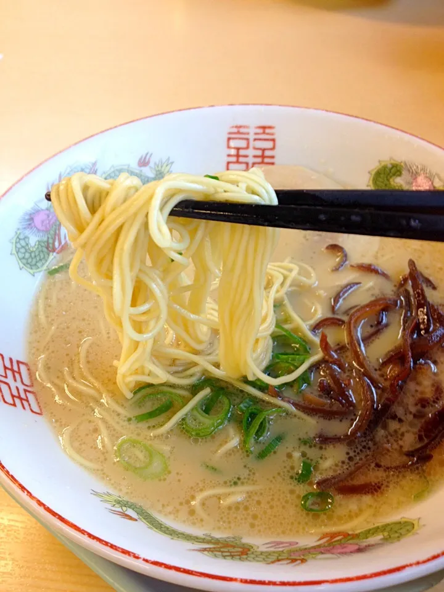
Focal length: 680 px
Find the depth of point [10, 242]. (Unit: mm) Digits only.
286
How much distance separates the camera from point [372, 323]? (Unit: mm) Digits only.
289
Say whether the chopped scallion located at [140, 459] is located less than 100 millimetres from the camera that shot this.
no
what's the real distance the chopped scallion located at [140, 459] to the sliced green onion located at [154, 395]
(Unit: mm) Digits only.
27
How far does the camera sit from point [76, 334]? (Unit: mm) Digits only.
288
What's the as-the-crow-flies distance from point [193, 298] to point [372, 323]? (Unit: mm) Digits only.
82
Can you tell how far the sliced green onion located at [154, 395] is from the camera? (Unit: mm) Digits only.
262
Report the depth value at point [193, 298]. (Unit: mm) Digits only.
257
